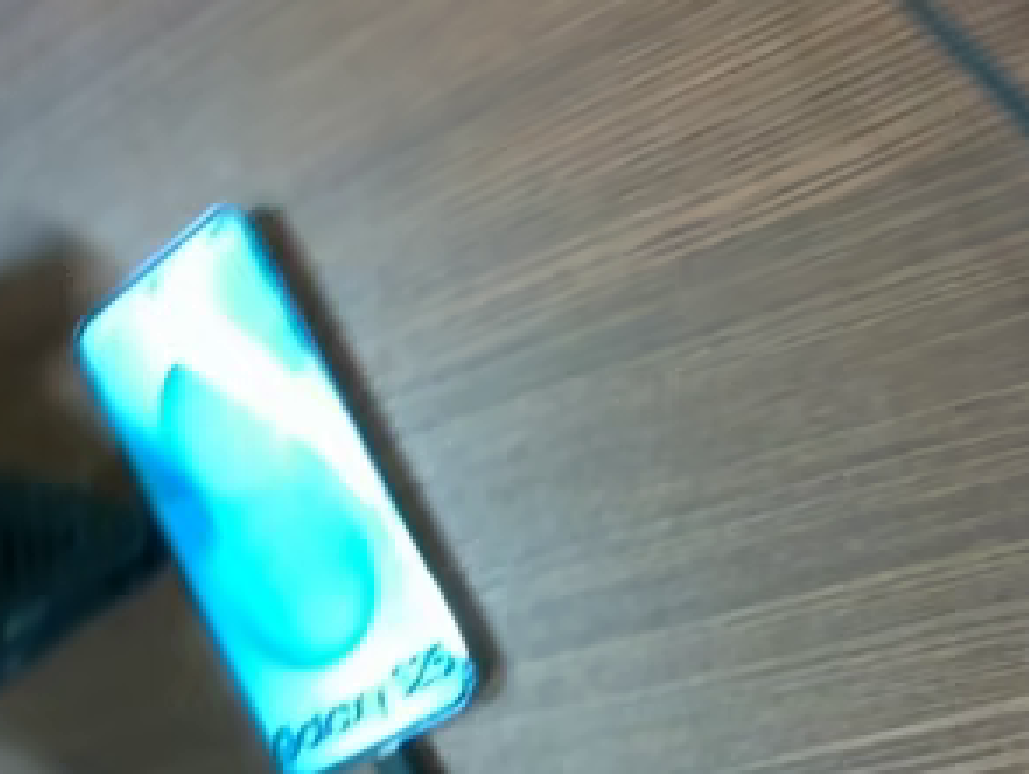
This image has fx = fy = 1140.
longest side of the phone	14.7 cm
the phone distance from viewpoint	29.9 cm
